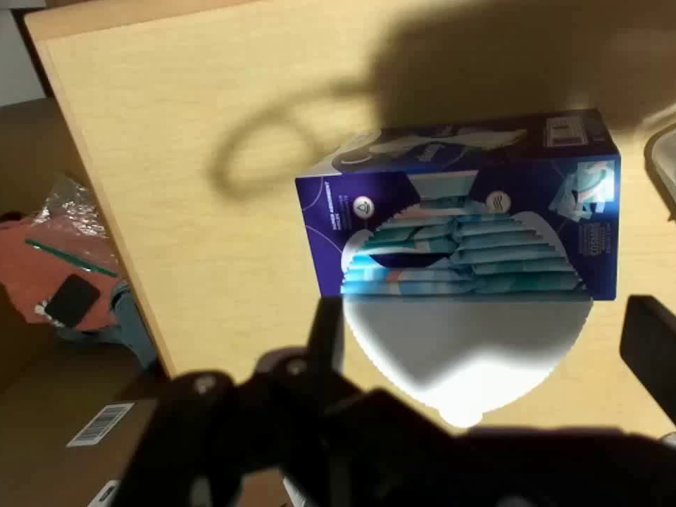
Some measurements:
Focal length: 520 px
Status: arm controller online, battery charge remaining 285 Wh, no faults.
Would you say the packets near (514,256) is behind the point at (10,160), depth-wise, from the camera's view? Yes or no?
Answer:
no
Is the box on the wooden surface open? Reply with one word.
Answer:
Yes
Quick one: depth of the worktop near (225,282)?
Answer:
roughly 608 millimeters
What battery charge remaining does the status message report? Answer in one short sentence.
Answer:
The battery has 285 Wh of charge remaining.
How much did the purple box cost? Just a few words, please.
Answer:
Can't tell from the photo.
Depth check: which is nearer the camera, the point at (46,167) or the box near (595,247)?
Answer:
the box near (595,247)
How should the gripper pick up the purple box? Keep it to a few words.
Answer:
Grip its sides gently, keeping it level.
